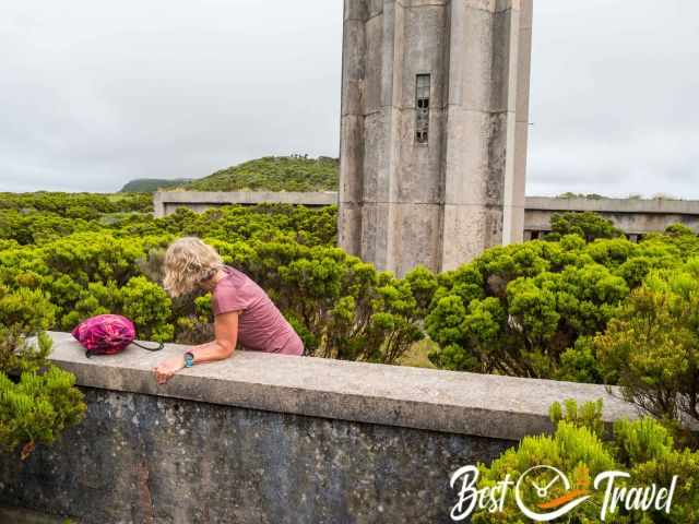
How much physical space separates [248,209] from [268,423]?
2208 centimetres

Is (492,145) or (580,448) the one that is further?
(492,145)

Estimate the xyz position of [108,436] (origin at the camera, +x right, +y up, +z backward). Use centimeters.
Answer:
(-143, -103, -335)

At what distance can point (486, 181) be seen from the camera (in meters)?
10.9

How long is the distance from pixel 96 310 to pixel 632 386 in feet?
17.2

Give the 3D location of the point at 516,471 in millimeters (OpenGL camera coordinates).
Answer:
(553, -695, -1877)

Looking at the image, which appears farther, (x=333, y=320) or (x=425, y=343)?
(x=425, y=343)

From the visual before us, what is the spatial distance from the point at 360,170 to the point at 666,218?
44.3ft

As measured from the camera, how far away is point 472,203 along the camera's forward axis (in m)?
10.9

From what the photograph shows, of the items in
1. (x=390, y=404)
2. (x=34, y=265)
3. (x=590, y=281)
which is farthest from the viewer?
(x=34, y=265)

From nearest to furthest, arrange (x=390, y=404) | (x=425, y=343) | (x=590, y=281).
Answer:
(x=390, y=404) → (x=590, y=281) → (x=425, y=343)

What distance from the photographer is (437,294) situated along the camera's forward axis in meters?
6.36

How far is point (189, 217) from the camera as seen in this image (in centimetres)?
2195

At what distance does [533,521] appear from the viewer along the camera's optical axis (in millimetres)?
1756

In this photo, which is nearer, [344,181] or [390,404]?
[390,404]

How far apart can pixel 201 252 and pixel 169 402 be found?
0.97 metres

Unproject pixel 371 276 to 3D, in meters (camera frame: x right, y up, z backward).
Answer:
(0.28, -0.18, -7.09)

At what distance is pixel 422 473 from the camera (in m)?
2.83

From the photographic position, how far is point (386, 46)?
10789mm

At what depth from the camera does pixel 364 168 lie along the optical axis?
37.7 ft

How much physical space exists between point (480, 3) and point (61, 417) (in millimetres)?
10297

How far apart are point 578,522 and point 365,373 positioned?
1.59 m

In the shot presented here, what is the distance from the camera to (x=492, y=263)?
629cm
